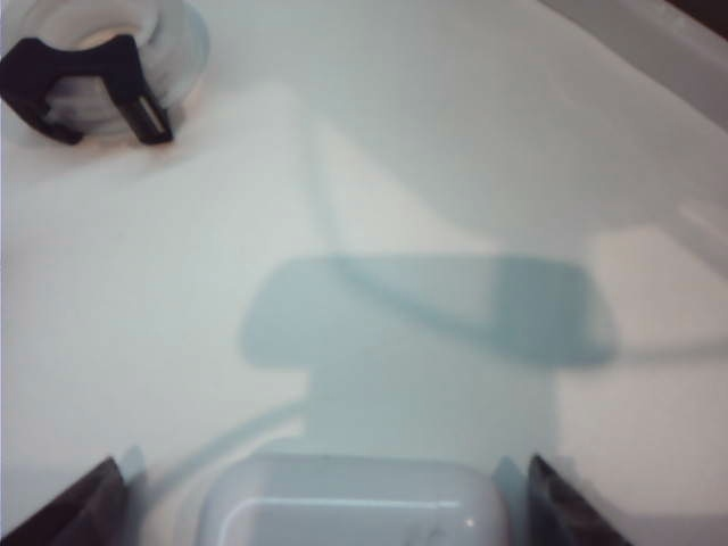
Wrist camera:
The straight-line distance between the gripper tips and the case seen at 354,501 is 0.7 centimetres.
